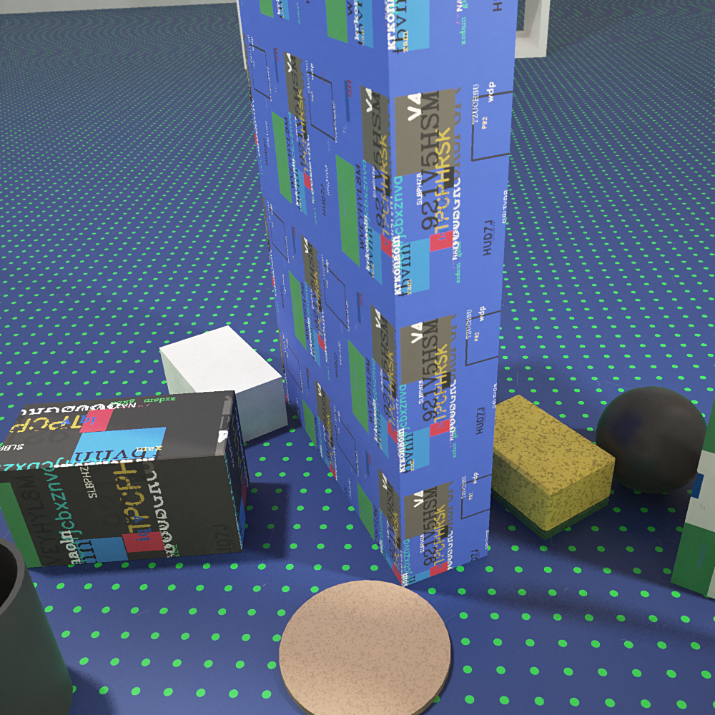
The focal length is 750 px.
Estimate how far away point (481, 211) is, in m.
0.324
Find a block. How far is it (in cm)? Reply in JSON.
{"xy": [228, 371], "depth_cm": 54.6}
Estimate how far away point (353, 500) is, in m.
0.475
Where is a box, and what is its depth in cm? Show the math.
Position in the image: (125, 479)
Edge pixels: (117, 398), (129, 559)
Size in pixels = sqrt((129 - 117)^2 + (559 - 398)^2) = 161 px
Physical size ≈ 9.7 cm
Depth = focal length * physical size / size in pixels = 750 * 9.7 / 161 = 45.2 cm
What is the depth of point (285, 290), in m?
0.504
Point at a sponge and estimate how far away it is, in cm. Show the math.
Position in the image: (546, 469)
Edge pixels: (512, 514), (569, 427)
Size in pixels = sqrt((569 - 512)^2 + (514 - 427)^2) = 104 px
Physical size ≈ 6.5 cm
Depth = focal length * physical size / size in pixels = 750 * 6.5 / 104 = 46.9 cm
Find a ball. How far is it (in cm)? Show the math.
Position in the image: (652, 438)
Edge pixels: (636, 491), (661, 387)
Size in pixels = sqrt((661 - 636)^2 + (491 - 387)^2) = 107 px
Physical size ≈ 6.5 cm
Depth = focal length * physical size / size in pixels = 750 * 6.5 / 107 = 45.6 cm
